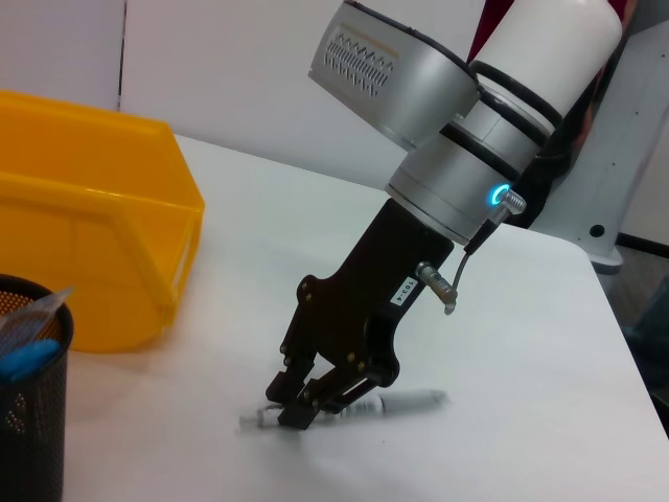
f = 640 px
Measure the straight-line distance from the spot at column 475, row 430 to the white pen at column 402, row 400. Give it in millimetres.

52 mm

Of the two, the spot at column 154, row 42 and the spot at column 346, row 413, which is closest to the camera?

The spot at column 346, row 413

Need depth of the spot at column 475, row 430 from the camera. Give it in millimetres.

434 mm

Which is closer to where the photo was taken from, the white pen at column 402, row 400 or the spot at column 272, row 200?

The white pen at column 402, row 400

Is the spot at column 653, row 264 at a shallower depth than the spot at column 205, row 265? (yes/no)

No

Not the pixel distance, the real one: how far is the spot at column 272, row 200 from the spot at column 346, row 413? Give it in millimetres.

327 mm

